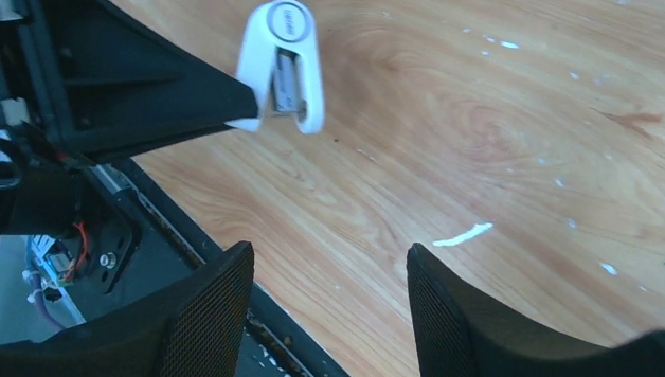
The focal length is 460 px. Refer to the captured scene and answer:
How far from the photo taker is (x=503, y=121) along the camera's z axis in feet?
0.793

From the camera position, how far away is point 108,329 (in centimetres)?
7.9

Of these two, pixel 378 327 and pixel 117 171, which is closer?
pixel 378 327

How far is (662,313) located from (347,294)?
0.162m

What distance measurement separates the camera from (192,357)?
93mm

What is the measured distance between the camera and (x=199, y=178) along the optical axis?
36.0cm

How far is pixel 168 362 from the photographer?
0.264ft

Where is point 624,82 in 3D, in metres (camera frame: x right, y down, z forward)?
(0.140, -0.051, 0.213)

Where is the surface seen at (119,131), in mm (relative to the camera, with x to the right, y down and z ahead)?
(-88, -24, 191)

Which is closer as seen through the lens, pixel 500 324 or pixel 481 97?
pixel 500 324

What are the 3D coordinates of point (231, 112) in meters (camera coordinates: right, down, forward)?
(-0.047, -0.035, 0.213)

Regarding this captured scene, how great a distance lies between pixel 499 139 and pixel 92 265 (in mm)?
359

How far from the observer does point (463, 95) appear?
10.01 inches

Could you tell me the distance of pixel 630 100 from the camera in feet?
0.693

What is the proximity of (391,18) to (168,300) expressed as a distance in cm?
23.9

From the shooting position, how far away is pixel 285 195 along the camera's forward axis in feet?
1.029

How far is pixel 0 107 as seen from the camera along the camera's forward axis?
0.165 meters

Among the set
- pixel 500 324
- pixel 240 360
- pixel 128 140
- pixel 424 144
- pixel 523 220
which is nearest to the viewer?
pixel 500 324

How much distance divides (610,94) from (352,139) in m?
0.144

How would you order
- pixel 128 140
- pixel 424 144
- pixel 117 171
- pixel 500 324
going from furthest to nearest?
pixel 117 171 > pixel 424 144 > pixel 128 140 > pixel 500 324

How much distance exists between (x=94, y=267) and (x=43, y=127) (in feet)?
0.877
